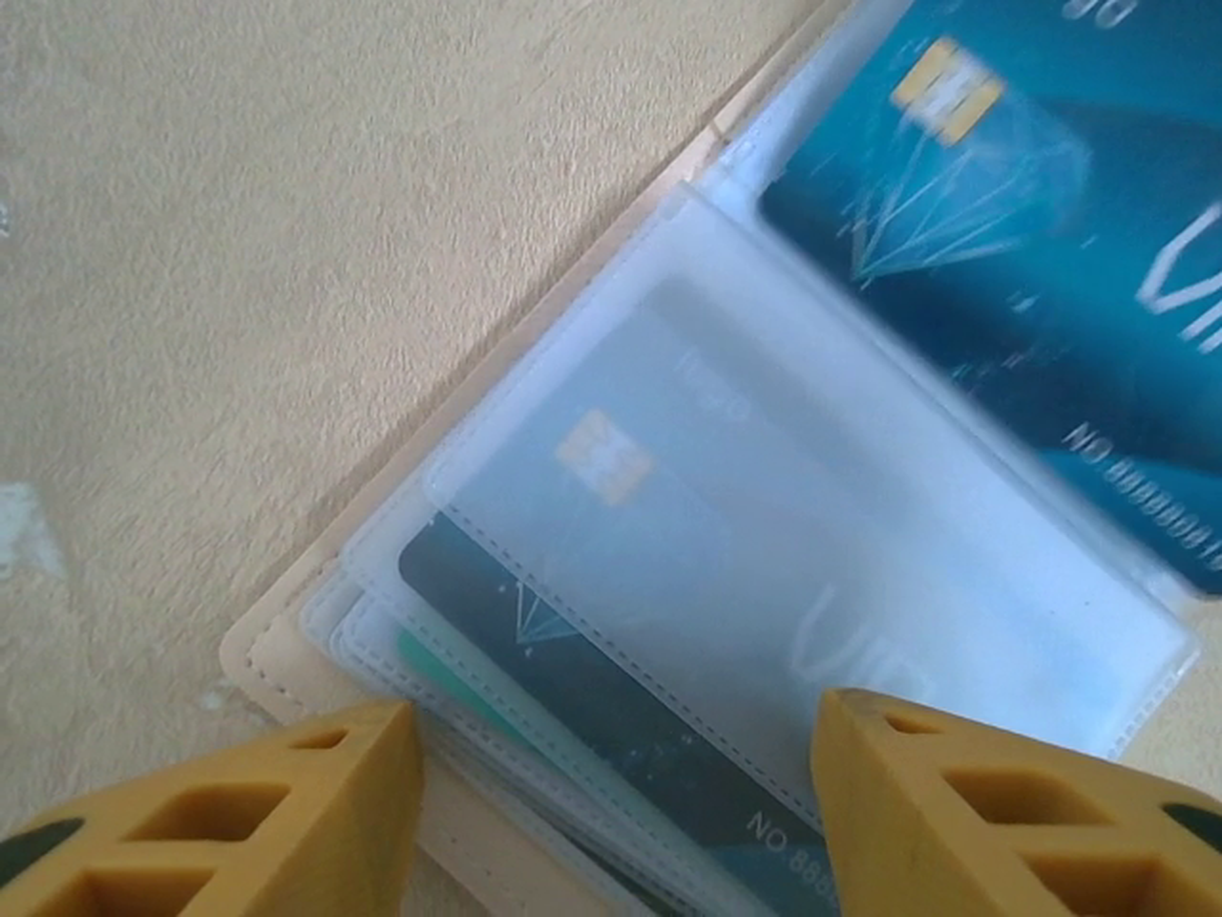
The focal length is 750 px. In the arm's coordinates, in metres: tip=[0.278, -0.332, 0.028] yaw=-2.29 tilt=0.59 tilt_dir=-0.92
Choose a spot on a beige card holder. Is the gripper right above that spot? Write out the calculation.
Beige card holder: at (520, 870)
Going straight down, the gripper lands at: (609, 725)
Offset right in the picture ≈ -0.010 m
Offset up in the picture ≈ -0.018 m
Picture right, in the arm's axes = (cos(yaw), sin(yaw)) = (cos(-2.29), sin(-2.29)) = (-0.659, -0.752)
Picture up, in the arm's axes = (-sin(yaw), cos(yaw)) = (0.752, -0.659)
Move = offset right * picture right + offset up * picture up = -0.010 * (-0.659, -0.752) + (-0.018) * (0.752, -0.659) = (-0.007, 0.019) m
New position = tip + move = (0.278, -0.332) + (-0.007, 0.019) = (0.271, -0.313) m
Distance to move = sqrt((-0.007)^2 + 0.019^2) = 0.02025 m
Lined up (within 0.02 m)? 0.02025 >= 0.02, so no
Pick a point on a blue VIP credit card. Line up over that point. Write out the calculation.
Blue VIP credit card: at (1007, 186)
Going straight down, the gripper lands at: (609, 725)
Offset right in the picture ≈ 0.050 m
Offset up in the picture ≈ 0.070 m
Picture right, in the arm's axes = (cos(yaw), sin(yaw)) = (cos(-2.29), sin(-2.29)) = (-0.659, -0.752)
Picture up, in the arm's axes = (-sin(yaw), cos(yaw)) = (0.752, -0.659)
Move = offset right * picture right + offset up * picture up = 0.050 * (-0.659, -0.752) + 0.070 * (0.752, -0.659) = (0.020, -0.084) m
New position = tip + move = (0.278, -0.332) + (0.020, -0.084) = (0.298, -0.416) m
Distance to move = sqrt(0.020^2 + (-0.084)^2) = 0.086 m
Lined up before moving (within 0.02 m)? 0.086 >= 0.02, so no
